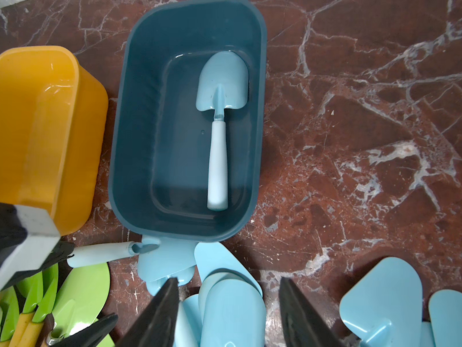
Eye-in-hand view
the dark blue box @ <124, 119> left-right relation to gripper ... Left
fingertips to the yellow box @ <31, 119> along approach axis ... 26.4 cm
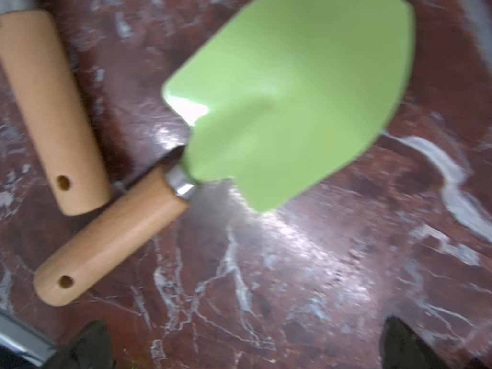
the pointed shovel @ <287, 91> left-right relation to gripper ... Right
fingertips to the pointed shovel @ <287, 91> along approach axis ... 7.2 cm
